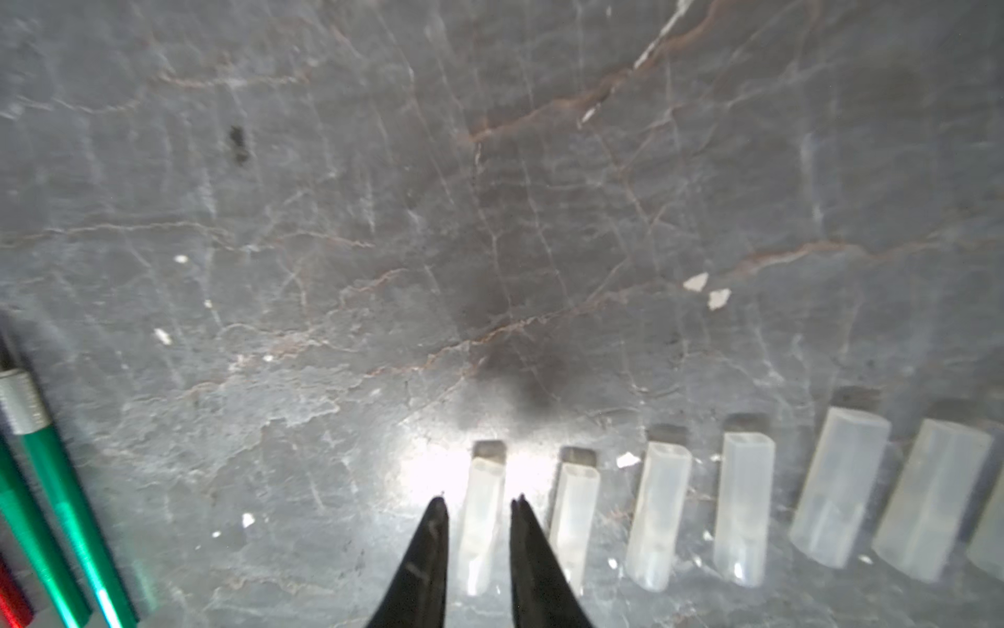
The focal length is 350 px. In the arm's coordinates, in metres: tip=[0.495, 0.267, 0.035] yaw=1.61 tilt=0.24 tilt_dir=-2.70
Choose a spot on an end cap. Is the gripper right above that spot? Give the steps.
End cap: pixel (484, 522)
Spot straight below the gripper: (491, 466)
Error right in the picture: about -0.002 m
Error up in the picture: about -0.021 m
Picture right, in the arm's axes = (cos(yaw), sin(yaw)) = (cos(1.61), sin(1.61)) = (-0.039, 0.999)
Picture up, in the arm's axes = (-sin(yaw), cos(yaw)) = (-0.999, -0.039)
Move = error right * picture right + error up * picture up = -0.002 * (-0.039, 0.999) + (-0.021) * (-0.999, -0.039) = (0.021, -0.001) m
Goal = tip + move = (0.495, 0.267) + (0.021, -0.001) = (0.516, 0.266) m
Length of the move = sqrt(0.021^2 + (-0.001)^2) = 0.021 m
Lined up (within 0.02 m)? 0.021 >= 0.02, so no
